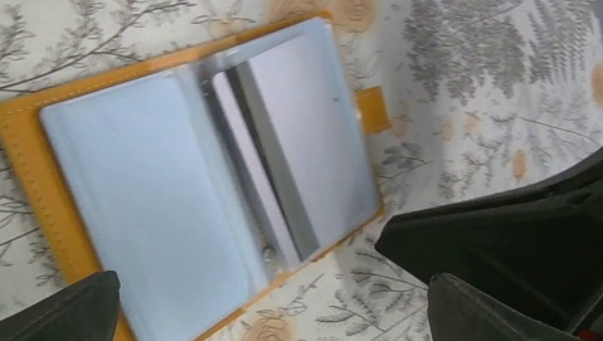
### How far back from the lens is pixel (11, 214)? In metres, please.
Close to 0.164 metres.

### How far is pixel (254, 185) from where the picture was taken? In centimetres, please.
It's roughly 21.5 centimetres from the lens.

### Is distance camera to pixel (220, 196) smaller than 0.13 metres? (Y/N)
N.

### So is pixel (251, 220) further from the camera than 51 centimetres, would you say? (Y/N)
N.

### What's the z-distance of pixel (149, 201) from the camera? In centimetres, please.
Close to 18.9 centimetres.

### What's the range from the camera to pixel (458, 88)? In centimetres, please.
It's about 34.3 centimetres away.

